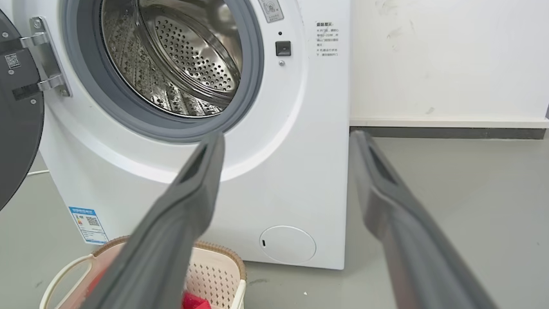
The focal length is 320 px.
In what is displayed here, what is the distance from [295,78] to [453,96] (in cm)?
78.1

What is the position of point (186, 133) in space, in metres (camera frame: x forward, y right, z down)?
(0.570, -0.158, -0.039)

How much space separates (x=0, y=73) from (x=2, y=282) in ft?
1.788

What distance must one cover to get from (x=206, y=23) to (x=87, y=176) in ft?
1.553

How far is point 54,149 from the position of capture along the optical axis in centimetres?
63.4

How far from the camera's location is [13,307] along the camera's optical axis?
695 millimetres

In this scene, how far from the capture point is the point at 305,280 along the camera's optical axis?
0.694m

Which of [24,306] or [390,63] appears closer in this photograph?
[24,306]

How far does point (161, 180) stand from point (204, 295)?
241 mm

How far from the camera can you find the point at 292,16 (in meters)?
0.424

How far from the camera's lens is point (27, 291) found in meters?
0.725

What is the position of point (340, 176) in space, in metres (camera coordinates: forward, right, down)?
(0.539, 0.110, 0.035)

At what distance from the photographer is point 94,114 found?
1.936 feet

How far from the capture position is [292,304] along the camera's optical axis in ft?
2.144

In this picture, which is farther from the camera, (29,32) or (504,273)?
(504,273)

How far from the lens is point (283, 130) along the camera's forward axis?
1.710 ft

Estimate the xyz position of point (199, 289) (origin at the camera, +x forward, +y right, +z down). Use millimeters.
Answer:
(646, -147, 261)

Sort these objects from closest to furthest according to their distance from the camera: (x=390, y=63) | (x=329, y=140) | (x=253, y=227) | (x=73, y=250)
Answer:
(x=329, y=140) < (x=253, y=227) < (x=73, y=250) < (x=390, y=63)

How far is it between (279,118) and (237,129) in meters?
0.080

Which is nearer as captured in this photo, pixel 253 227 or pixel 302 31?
pixel 302 31

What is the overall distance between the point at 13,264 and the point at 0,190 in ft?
1.295

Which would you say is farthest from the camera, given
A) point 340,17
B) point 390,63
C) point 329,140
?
point 390,63

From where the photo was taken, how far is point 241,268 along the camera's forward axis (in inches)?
21.31
